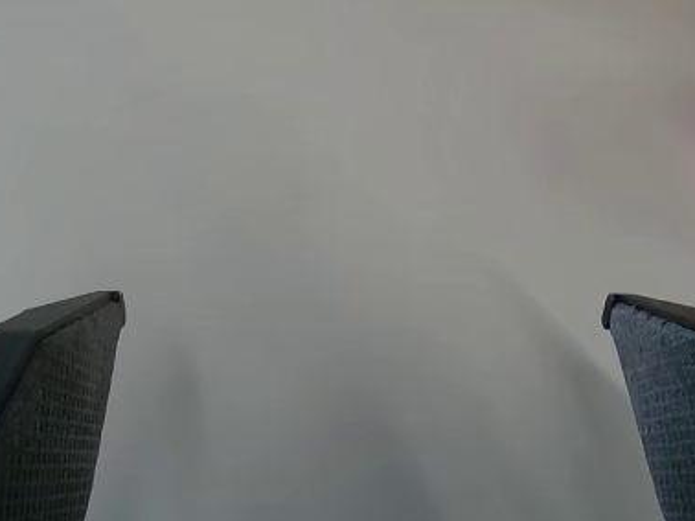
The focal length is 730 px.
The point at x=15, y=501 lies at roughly 6.6 centimeters from the camera.
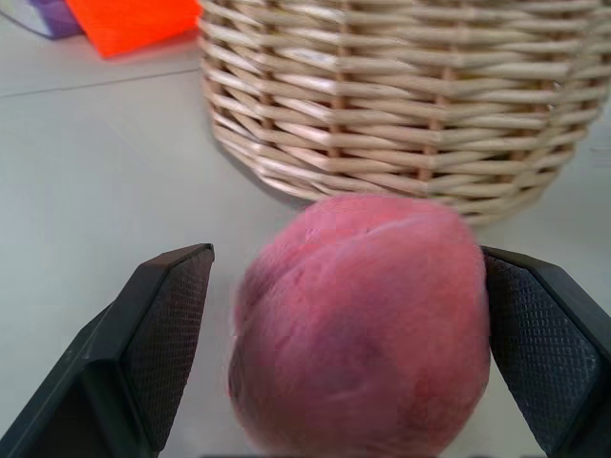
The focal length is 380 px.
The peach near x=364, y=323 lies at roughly 7.0 centimeters from the camera.
